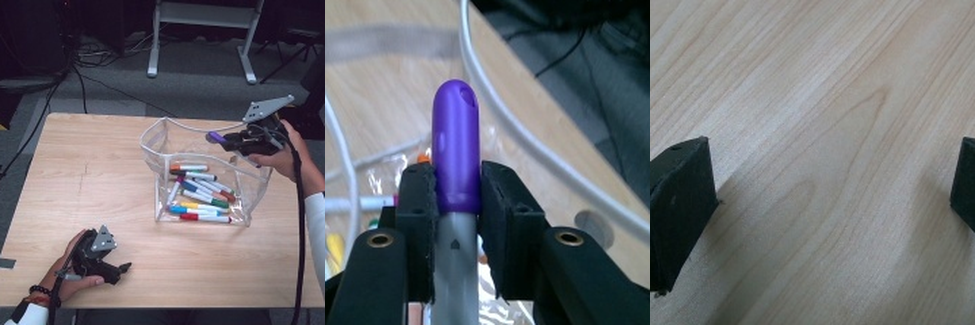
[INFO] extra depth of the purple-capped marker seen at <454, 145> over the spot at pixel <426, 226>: 1.2 in
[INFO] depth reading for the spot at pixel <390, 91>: 15.4 in
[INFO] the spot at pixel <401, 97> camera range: 15.5 in
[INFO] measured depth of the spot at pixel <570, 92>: 59.5 in
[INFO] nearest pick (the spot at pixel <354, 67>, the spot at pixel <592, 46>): the spot at pixel <354, 67>
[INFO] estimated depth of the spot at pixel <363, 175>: 12.8 in
